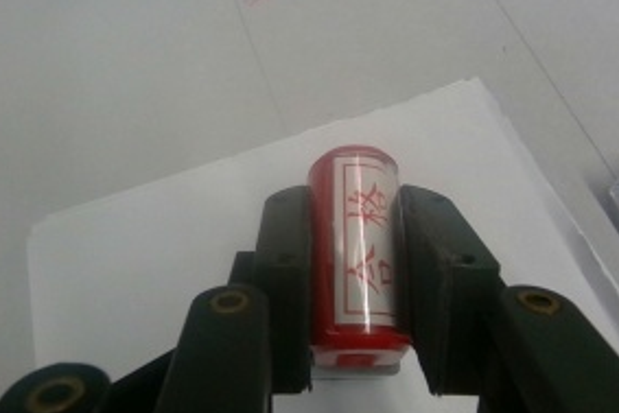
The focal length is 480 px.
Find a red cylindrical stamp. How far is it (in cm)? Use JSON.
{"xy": [359, 337], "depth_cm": 8.3}
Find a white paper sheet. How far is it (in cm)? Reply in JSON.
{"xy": [136, 250], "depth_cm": 13.9}
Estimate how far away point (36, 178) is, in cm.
15.0
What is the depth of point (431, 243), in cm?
7.9
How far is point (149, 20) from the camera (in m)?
0.175
